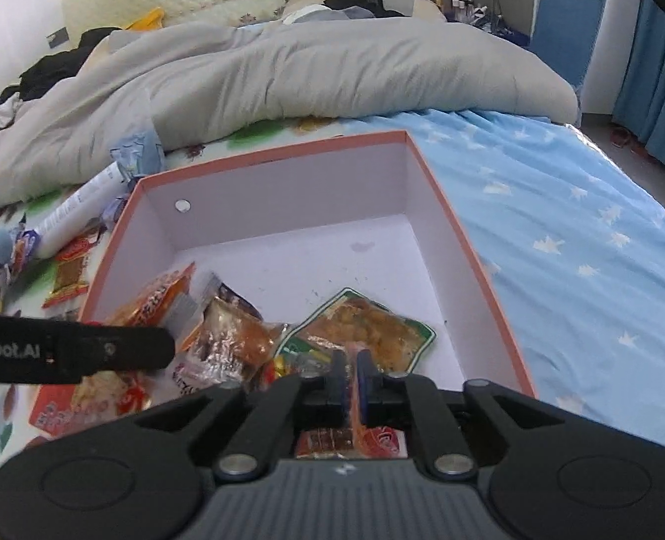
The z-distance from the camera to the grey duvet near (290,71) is 59.2 cm.
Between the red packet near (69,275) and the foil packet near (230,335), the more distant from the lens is the red packet.
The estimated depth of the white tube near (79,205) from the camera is 46.7 cm.
